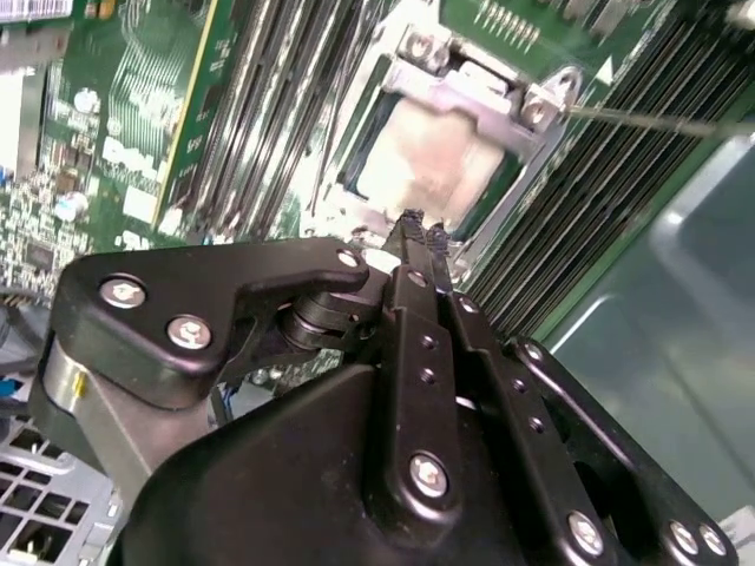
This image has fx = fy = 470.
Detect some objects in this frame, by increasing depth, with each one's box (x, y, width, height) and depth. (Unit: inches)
- green circuit board: [152, 0, 93, 225]; 5.7 in
- green circuit board: [0, 0, 238, 297]; 6.5 in
- gray perforated metal grille: [0, 421, 120, 145]; 8.4 in

